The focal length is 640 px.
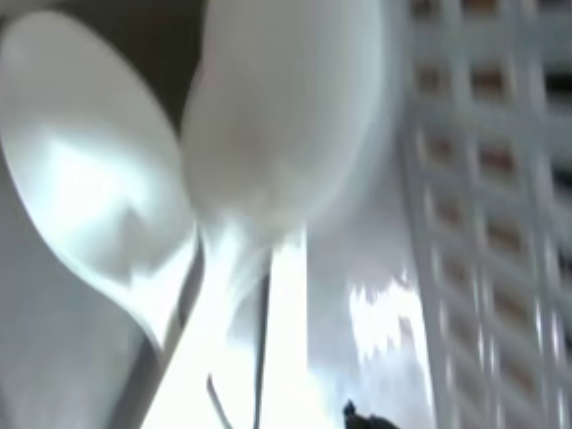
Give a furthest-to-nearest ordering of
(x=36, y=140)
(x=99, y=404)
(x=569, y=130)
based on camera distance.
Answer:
(x=99, y=404)
(x=36, y=140)
(x=569, y=130)

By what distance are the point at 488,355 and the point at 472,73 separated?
5.7 centimetres

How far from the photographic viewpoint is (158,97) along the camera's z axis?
13.4cm

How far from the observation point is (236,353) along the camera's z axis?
6.01 inches

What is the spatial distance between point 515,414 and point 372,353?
0.036 metres

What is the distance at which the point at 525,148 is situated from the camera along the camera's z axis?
10.8 centimetres

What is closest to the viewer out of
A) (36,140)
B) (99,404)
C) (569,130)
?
(569,130)

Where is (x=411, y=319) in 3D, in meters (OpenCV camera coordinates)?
(0.029, 0.025, 0.160)

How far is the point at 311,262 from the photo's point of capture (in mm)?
151

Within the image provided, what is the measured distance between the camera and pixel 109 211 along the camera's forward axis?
13.2 centimetres

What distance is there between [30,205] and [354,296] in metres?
0.077

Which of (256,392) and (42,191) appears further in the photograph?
(256,392)

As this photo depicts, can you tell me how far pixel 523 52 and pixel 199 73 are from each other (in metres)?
0.062

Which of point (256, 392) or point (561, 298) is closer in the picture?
point (561, 298)

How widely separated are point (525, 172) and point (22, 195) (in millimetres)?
94

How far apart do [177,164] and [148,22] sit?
1.18 inches

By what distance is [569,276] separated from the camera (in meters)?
0.105

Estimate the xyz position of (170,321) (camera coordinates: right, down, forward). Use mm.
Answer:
(-27, 25, 146)

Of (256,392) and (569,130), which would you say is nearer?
(569,130)

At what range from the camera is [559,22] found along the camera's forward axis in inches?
3.67

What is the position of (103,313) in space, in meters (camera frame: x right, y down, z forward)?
(-0.043, 0.023, 0.144)

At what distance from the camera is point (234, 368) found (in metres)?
0.154

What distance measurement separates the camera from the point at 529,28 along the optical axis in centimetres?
10.0
